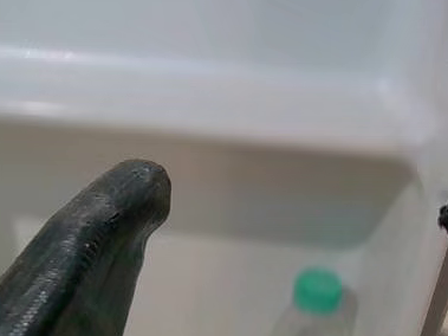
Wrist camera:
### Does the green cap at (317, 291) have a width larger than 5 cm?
Nope

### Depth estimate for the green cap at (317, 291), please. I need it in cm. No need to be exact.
29 cm

